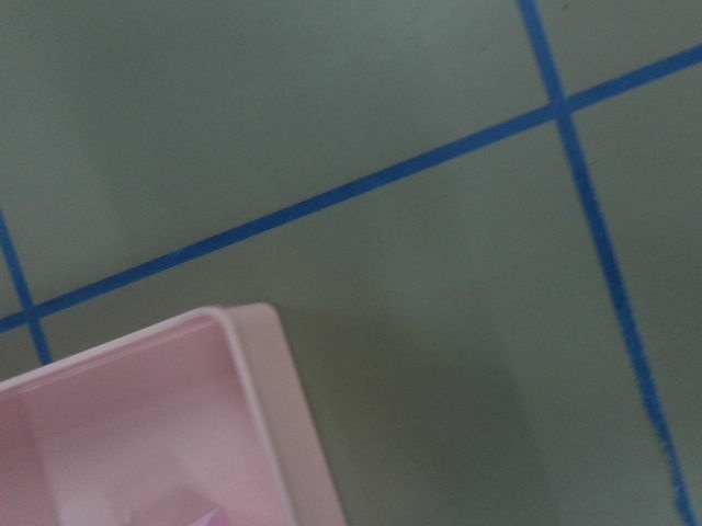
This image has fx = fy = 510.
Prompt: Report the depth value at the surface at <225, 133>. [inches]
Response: 13.8

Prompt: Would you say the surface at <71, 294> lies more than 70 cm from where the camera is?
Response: nope

